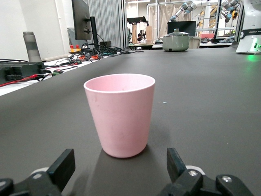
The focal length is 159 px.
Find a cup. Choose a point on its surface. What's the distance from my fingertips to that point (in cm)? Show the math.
Where the fingertips would meet: at (122, 159), depth: about 16.4 cm
Cup: at (120, 114), depth: about 14.6 cm
Forward = object depth - fingertip depth = 14.6 - 16.4 = -1.8 cm
Right of the fingertips: about 0.0 cm
Down from the fingertips: about -4.9 cm
Distance = sqrt(forward^2 + right^2 + down^2) = sqrt((-1.8)^2 + 0.0^2 + (-4.9)^2) = 5.2 cm
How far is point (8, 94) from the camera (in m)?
0.43
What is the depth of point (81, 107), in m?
0.32
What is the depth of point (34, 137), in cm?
22.4
